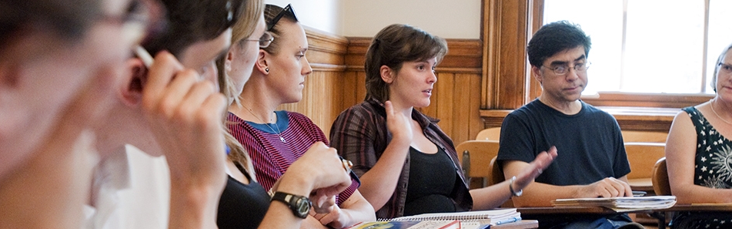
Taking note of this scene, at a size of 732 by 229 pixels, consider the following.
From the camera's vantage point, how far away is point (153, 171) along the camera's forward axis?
1107 millimetres

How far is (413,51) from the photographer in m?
2.54

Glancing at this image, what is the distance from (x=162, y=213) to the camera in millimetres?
1073

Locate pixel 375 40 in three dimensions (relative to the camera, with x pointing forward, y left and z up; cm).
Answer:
(262, -3, 28)

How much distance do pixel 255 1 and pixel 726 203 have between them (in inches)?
81.4

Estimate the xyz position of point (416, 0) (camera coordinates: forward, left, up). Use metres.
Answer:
(4.50, -0.32, 0.73)

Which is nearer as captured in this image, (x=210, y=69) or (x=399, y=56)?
(x=210, y=69)

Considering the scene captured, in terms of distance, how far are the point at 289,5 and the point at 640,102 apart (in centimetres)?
339

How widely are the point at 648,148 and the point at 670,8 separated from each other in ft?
5.61

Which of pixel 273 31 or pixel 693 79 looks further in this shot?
pixel 693 79

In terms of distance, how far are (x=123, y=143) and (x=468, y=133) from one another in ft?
13.1

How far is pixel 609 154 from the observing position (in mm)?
2732

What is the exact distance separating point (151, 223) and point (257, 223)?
381 mm

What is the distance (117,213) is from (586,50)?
2300 millimetres

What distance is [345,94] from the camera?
178 inches

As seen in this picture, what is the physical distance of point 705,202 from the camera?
8.57ft

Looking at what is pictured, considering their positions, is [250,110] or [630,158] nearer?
[250,110]

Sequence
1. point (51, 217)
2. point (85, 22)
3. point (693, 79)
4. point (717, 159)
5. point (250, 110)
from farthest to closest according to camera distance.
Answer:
1. point (693, 79)
2. point (717, 159)
3. point (250, 110)
4. point (51, 217)
5. point (85, 22)

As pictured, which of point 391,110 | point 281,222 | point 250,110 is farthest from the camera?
point 391,110

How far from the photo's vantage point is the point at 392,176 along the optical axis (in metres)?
2.14

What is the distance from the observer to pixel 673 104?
4605 mm

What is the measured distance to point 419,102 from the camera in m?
2.55

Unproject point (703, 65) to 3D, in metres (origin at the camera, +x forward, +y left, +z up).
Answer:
(4.63, -2.23, 0.33)
